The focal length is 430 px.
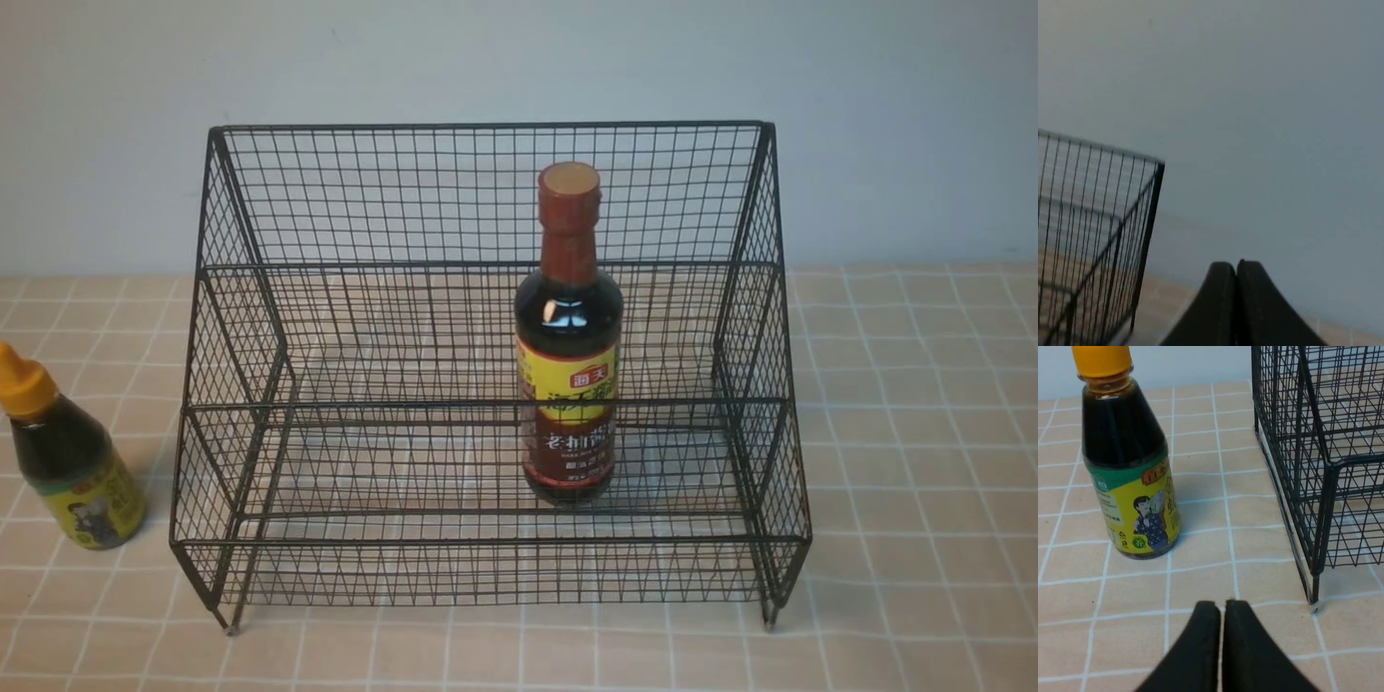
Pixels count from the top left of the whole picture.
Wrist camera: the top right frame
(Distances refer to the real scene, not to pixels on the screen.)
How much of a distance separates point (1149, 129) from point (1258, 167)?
16.7 cm

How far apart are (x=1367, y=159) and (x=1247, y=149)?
0.531ft

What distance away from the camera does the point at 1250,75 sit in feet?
1.93

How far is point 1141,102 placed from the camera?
63.0cm

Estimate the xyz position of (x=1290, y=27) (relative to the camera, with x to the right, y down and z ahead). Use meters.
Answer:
(0.103, -0.188, 0.565)

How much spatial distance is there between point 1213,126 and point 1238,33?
5.05 inches

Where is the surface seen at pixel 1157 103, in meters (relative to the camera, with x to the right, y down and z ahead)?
(-0.076, -0.100, 0.625)

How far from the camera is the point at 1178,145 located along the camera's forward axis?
0.64m

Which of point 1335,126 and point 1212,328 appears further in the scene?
point 1335,126

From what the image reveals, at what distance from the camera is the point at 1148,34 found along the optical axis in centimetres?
60.4

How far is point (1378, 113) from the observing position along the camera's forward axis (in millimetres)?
565

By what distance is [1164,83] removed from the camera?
0.62 m

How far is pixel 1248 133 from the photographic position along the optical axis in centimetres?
60.8

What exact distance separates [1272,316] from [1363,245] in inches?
22.43

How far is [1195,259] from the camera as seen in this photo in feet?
2.24

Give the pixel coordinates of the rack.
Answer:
[1097,216]

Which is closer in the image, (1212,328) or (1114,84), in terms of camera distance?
(1212,328)
